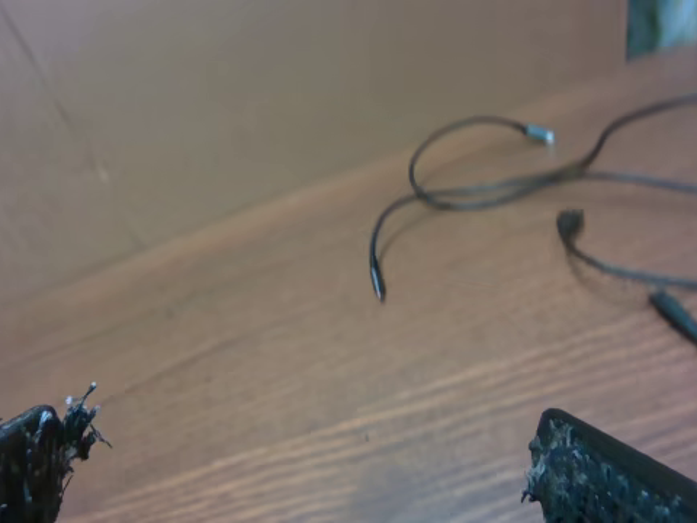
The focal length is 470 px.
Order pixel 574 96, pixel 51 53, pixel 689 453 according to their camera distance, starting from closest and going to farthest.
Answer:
pixel 689 453
pixel 51 53
pixel 574 96

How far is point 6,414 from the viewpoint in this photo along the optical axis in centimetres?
39.9

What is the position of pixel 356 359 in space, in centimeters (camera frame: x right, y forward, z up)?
(0.5, 33.4, -6.9)

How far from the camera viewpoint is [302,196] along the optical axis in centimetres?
59.1

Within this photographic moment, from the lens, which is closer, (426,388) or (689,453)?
(689,453)

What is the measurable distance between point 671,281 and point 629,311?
38 millimetres

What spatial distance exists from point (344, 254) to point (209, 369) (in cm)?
16.4

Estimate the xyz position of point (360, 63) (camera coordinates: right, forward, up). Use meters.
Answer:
(0.014, 0.560, 0.235)

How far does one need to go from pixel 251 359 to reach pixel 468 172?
0.995 feet

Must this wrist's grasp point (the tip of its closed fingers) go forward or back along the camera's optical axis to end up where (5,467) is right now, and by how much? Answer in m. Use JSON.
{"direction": "back", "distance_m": 0.026}

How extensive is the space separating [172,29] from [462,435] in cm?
49.3

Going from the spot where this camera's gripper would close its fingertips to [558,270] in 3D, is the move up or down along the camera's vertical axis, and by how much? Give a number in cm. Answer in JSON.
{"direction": "up", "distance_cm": 2.8}

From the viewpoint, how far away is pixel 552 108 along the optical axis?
585 millimetres

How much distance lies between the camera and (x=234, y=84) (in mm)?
540

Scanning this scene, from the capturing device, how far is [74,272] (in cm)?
60.4

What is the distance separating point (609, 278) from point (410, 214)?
0.638ft

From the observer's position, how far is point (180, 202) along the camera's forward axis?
0.59 metres

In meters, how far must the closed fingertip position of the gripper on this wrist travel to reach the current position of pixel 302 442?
0.21

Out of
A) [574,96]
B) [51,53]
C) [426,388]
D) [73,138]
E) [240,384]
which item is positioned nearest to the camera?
[426,388]

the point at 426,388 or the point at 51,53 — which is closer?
the point at 426,388

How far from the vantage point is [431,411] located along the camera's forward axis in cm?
28.3

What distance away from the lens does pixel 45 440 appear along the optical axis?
0.259 feet

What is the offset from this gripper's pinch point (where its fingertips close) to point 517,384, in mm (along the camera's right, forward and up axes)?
(106, 187, -37)

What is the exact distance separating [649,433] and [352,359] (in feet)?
0.57

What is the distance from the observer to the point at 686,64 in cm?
56.8

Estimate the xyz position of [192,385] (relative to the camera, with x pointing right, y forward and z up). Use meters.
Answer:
(-0.123, 0.360, -0.097)

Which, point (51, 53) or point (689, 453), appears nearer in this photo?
point (689, 453)
